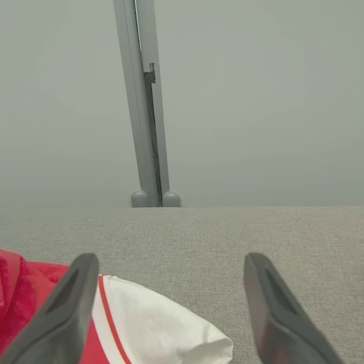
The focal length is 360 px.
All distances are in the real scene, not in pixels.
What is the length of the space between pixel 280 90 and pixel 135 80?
10.80 inches

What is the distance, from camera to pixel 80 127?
77.1 centimetres

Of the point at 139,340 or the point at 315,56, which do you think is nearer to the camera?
the point at 139,340

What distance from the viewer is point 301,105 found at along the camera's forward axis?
69.8 centimetres

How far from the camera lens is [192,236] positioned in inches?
15.69

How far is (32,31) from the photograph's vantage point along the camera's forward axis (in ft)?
2.29

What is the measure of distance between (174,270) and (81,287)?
0.851 feet

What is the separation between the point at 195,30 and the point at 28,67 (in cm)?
33.3

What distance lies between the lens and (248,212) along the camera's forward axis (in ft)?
1.49

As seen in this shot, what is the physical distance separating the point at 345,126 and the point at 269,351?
70.0 centimetres

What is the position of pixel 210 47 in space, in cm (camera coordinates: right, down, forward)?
(4.6, -23.6, 67.5)

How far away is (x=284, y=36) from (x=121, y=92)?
1.025 ft

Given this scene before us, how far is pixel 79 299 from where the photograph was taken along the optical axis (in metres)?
0.08

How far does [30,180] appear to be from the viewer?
0.83m

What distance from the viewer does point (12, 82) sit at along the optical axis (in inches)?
29.20

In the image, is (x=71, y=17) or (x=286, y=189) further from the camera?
(x=286, y=189)

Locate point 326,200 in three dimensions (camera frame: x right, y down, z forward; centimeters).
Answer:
(30.0, 3.9, 77.0)

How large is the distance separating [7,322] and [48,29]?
60.5 centimetres

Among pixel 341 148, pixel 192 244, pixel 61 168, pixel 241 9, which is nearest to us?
pixel 192 244

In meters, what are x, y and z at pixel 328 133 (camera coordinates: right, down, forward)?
(0.276, -0.089, 0.715)

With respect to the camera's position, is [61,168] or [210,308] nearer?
[210,308]

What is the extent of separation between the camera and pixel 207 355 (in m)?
0.23

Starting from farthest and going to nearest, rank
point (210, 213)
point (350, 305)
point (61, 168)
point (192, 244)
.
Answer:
1. point (61, 168)
2. point (210, 213)
3. point (192, 244)
4. point (350, 305)
